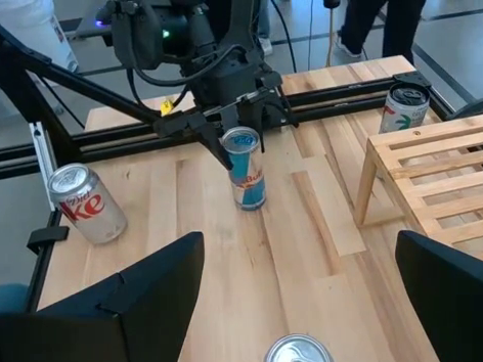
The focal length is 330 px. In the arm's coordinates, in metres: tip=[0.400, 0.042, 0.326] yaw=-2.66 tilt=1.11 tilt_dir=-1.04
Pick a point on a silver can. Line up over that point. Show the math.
Silver can: at (81, 195)
Spot straight below the gripper: below the image
Error right in the image ≈ -0.287 m
Error up in the image ≈ 0.229 m
Image right, in the arm's axes = (cos(yaw), sin(yaw)) = (cos(-2.66), sin(-2.66)) = (-0.886, -0.463)
Image up, in the arm's axes = (-sin(yaw), cos(yaw)) = (0.463, -0.886)
Move = error right * image right + error up * image up = -0.287 * (-0.886, -0.463) + 0.229 * (0.463, -0.886) = (0.360, -0.070) m
New position = tip + move = (0.400, 0.042) + (0.360, -0.070) = (0.760, -0.028) m
Length of the move = sqrt(0.360^2 + (-0.070)^2) = 0.367 m
Lined up before moving (within 0.02 m)? 0.367 >= 0.02, so no
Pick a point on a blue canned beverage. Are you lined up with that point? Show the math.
Blue canned beverage: at (239, 139)
Spot straight below the gripper: below the image
Error right in the image ≈ -0.074 m
Error up in the image ≈ 0.295 m
Image right, in the arm's axes = (cos(yaw), sin(yaw)) = (cos(-2.66), sin(-2.66)) = (-0.886, -0.463)
Image up, in the arm's axes = (-sin(yaw), cos(yaw)) = (0.463, -0.886)
Move = error right * image right + error up * image up = -0.074 * (-0.886, -0.463) + 0.295 * (0.463, -0.886) = (0.202, -0.227) m
New position = tip + move = (0.400, 0.042) + (0.202, -0.227) = (0.602, -0.185) m
Length of the move = sqrt(0.202^2 + (-0.227)^2) = 0.304 m
Lined up (within 0.02 m)? 0.304 >= 0.02, so no
